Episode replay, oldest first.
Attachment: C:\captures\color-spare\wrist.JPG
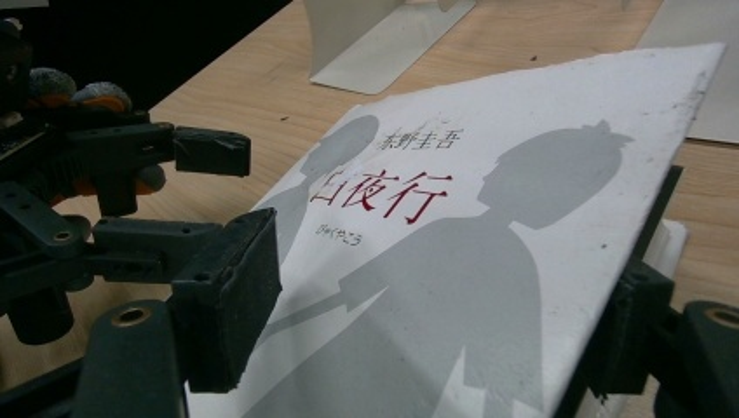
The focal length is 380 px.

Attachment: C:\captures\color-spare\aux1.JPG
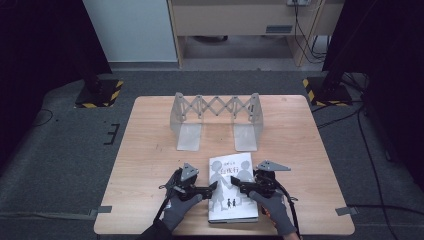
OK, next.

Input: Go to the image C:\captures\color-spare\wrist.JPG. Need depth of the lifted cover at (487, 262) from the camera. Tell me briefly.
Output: Roughly 0.075 metres.
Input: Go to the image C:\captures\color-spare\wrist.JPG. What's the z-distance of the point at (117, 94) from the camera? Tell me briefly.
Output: About 0.196 metres from the camera.
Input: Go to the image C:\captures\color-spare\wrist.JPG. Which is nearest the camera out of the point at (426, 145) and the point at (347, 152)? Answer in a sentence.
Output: The closer one is the point at (426, 145).
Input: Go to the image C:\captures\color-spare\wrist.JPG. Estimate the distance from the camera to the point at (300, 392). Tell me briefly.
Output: Estimated at 0.078 metres.
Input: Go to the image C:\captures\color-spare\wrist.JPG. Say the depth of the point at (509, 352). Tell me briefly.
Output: Depth: 0.060 metres.
